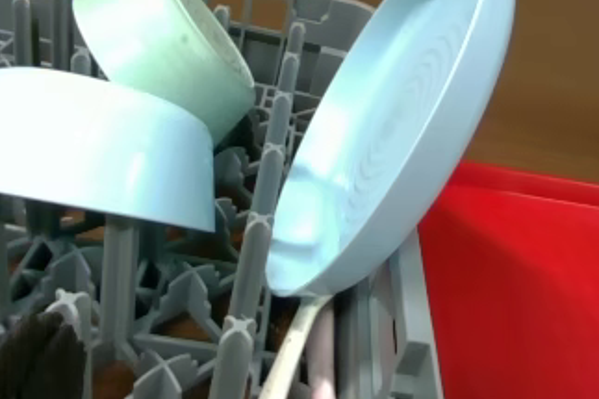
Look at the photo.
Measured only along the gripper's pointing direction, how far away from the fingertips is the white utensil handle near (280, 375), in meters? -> about 0.097 m
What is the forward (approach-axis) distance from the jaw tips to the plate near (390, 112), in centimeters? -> about 21.1 cm
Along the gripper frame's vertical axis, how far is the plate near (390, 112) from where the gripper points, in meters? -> down 0.055 m
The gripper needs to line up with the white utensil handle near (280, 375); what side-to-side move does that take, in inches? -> left 1.4 in
